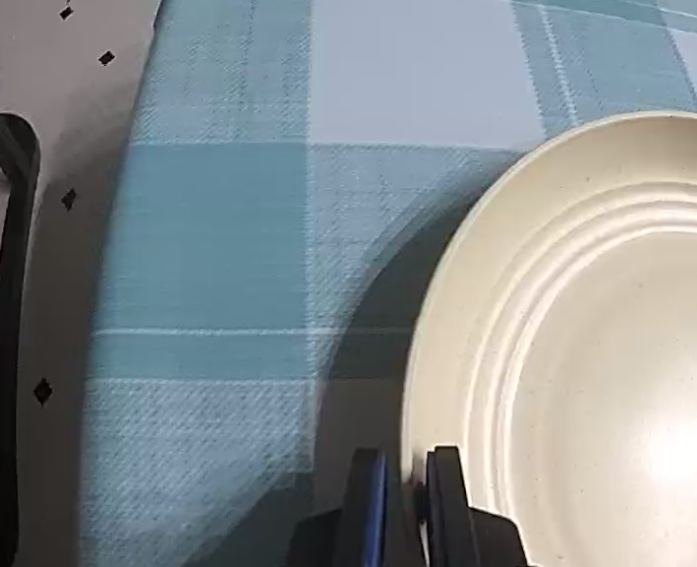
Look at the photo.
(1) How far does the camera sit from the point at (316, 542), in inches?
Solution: Depth: 3.7 in.
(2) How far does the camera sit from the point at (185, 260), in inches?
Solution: Depth: 6.3 in.
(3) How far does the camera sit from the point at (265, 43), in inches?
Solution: Depth: 7.6 in.
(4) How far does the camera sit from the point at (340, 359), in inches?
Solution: Depth: 5.9 in.
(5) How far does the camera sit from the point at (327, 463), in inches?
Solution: Depth: 5.5 in.
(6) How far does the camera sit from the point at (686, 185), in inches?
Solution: Depth: 6.4 in.
